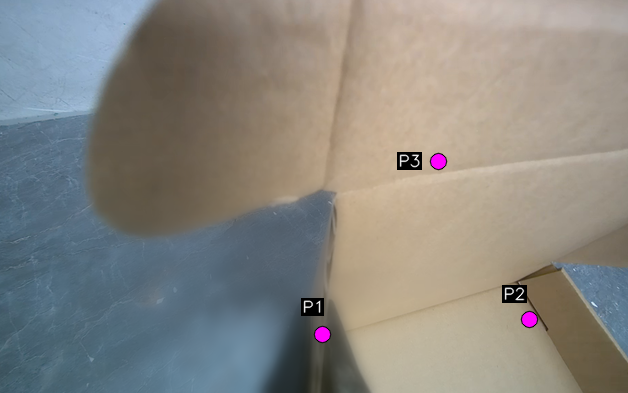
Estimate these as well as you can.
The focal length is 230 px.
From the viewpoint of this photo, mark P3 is 55 millimeters away.
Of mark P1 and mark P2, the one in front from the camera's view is mark P1.
